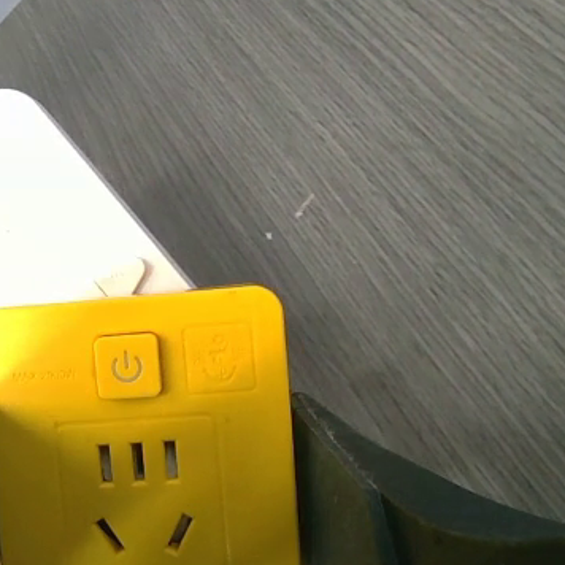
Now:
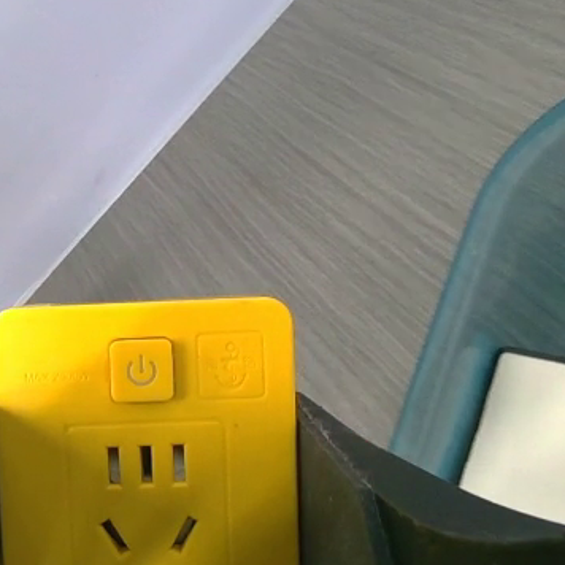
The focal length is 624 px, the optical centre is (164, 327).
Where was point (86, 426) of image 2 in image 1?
moved
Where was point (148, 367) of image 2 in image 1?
moved
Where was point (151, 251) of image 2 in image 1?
[136, 5]
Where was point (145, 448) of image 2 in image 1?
moved
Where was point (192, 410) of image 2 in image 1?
moved
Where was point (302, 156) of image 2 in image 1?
out of view
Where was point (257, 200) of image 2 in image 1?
out of view
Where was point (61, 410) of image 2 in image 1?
moved
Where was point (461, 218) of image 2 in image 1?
out of view
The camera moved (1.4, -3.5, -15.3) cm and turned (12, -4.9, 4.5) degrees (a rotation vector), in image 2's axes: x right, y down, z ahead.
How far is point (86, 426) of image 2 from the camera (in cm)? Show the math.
In image 1: it moved, so can't triangulate
Estimated depth: about 11.6 cm
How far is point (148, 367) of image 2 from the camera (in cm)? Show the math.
In image 1: it moved, so can't triangulate
Estimated depth: about 11.4 cm
